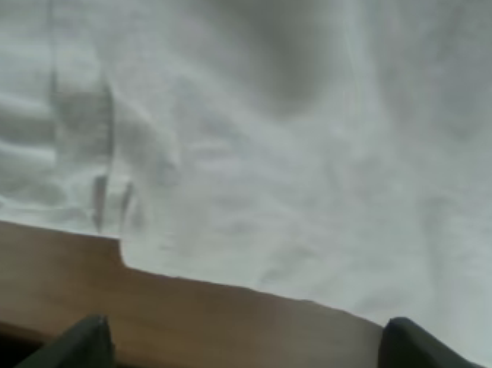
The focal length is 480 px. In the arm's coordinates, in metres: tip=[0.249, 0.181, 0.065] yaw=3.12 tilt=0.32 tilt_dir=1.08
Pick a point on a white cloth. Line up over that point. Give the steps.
White cloth: at (368, 102)
Going straight down, the gripper lands at: (281, 123)
Offset right in the image ~ 0.026 m
Offset up in the image ~ 0.011 m
Image right, in the arm's axes = (cos(yaw), sin(yaw)) = (cos(3.12), sin(3.12)) = (-1.000, 0.022)
Image up, in the arm's axes = (-sin(yaw), cos(yaw)) = (-0.022, -1.000)
Move = offset right * image right + offset up * image up = 0.026 * (-1.000, 0.022) + 0.011 * (-0.022, -1.000) = (-0.026, -0.010) m
New position = tip + move = (0.249, 0.181) + (-0.026, -0.010) = (0.223, 0.171) m
Length of the move = sqrt((-0.026)**2 + (-0.010)**2) = 0.028 m
Lined up to begin with (within 0.02 m)? 0.028 >= 0.02, so no
